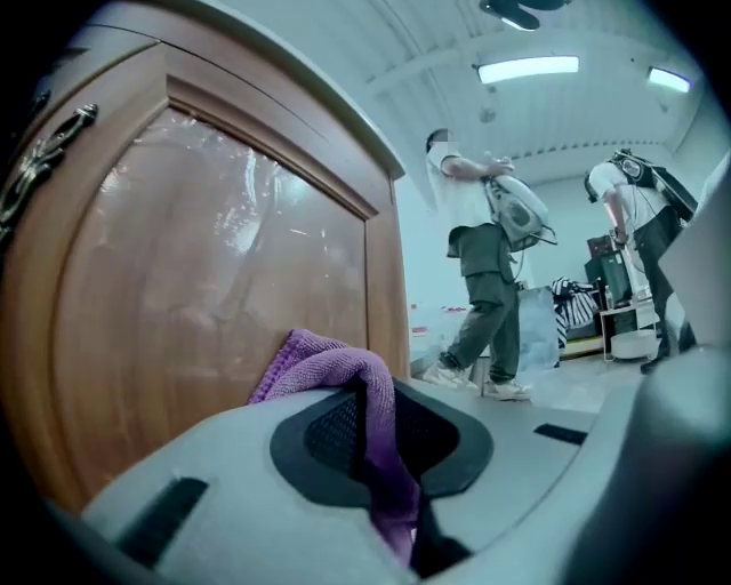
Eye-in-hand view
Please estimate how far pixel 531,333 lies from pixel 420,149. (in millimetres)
Approximately 2718mm.
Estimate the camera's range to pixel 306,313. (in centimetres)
Its depth is about 9.5cm.
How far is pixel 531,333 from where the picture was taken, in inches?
Maybe 52.9in.
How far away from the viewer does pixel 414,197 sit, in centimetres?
303.8cm.
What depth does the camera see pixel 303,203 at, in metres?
Approximately 0.103m.
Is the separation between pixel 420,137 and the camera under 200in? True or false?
true
